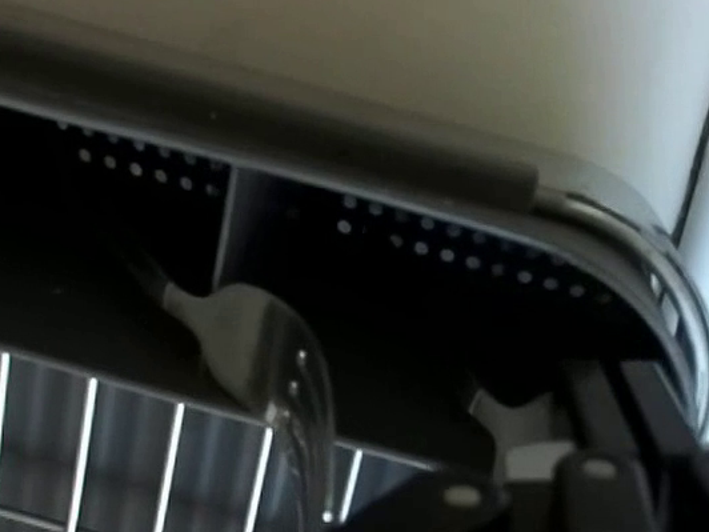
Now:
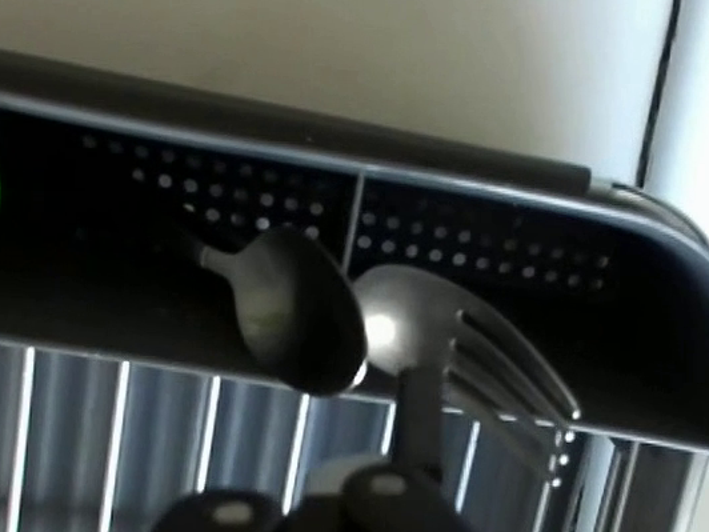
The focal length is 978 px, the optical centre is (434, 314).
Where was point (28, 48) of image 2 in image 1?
out of view
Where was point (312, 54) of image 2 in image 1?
[332, 13]
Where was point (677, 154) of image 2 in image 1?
out of view
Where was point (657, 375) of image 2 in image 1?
hidden
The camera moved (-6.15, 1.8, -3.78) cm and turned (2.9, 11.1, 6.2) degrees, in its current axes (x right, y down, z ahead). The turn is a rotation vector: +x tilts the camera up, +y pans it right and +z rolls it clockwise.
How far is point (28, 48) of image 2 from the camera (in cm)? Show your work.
In image 1: out of view, so can't triangulate
Estimated depth: about 34.3 cm
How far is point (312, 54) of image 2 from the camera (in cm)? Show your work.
In image 1: (332, 13)
Lens distortion: small
With the camera's turn undone = (332, 13) rotated by (-2.9, -11.1, -6.2) degrees = (106, 78)
Shift in x = 106 - 312 = -206 px
Pixels from centre = 106 - 434 = -328 px
Depth = (focal length * move right - pixels from centre * move ahead) / shift = (978 * (-6.15) - (-328) * (-3.78)) / (-206) = (-6014.7 - 1239.84) / (-206) = -7254.54 / (-206) = 35.2 cm
